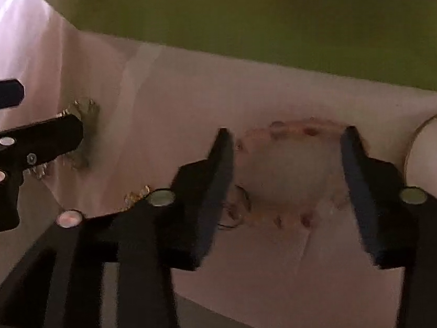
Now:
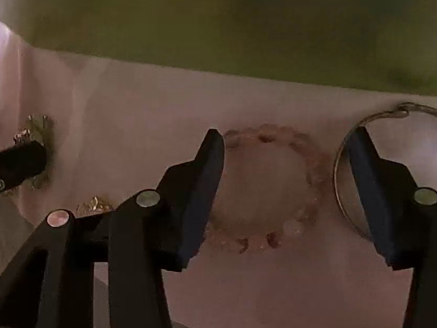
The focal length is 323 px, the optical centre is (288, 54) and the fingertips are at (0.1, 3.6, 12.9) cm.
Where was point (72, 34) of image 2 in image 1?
[120, 18]
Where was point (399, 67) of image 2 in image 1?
out of view
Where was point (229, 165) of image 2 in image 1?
[272, 155]
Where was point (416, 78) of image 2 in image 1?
out of view
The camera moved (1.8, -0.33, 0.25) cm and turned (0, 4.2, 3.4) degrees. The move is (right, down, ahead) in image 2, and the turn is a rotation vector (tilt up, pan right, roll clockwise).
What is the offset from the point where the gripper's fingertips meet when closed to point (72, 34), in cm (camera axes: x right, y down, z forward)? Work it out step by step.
Match in image 1: (120, 18)
Lens distortion: too large to triangulate
Depth ≈ 13.3 cm
Right of the camera ≈ -10.6 cm
Down from the camera ≈ -1.0 cm
Offset = (right, down, depth) − fingertips = (-10.6, -1.0, 13.3) − (0.1, 3.6, 12.9) = (-10.7, -4.6, 0.4) cm
If I closed now, would that point be between the fingertips? no
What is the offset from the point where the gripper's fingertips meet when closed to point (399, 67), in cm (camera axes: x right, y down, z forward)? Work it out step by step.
Match in image 1: out of view, so can't triangulate
Depth ≈ 11.0 cm
Right of the camera = (x − centre x) × depth / focal length = (399 − 288) × 11.0 / 323 = 3.8 cm
Down from the camera = (y − centre y) × depth / focal length = (67 − 54) × 11.0 / 323 = 0.4 cm
Offset = (right, down, depth) − fingertips = (3.8, 0.4, 11.0) − (0.1, 3.6, 12.9) = (3.7, -3.2, -1.9) cm
If I closed now, would that point be between the fingertips? no
